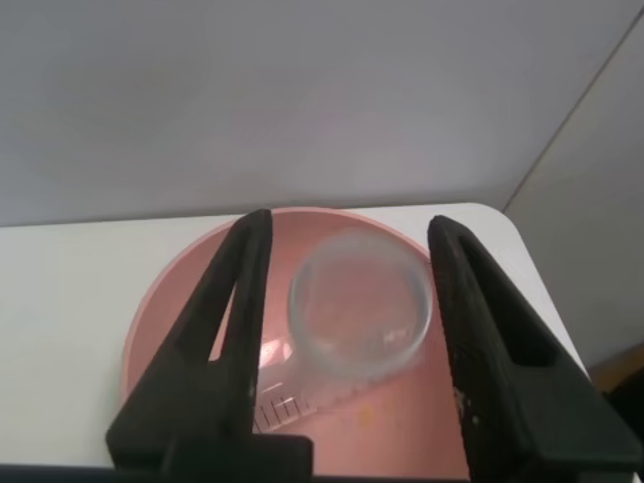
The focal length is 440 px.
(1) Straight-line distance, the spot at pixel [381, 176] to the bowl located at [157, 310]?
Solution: About 17.9 cm
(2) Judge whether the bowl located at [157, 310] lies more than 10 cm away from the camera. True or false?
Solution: True
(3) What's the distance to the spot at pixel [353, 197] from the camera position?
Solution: About 31.8 cm
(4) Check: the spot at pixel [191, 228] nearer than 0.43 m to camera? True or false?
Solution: True
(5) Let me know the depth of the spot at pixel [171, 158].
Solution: About 25.8 cm
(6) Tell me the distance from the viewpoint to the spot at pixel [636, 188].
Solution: About 32.1 cm
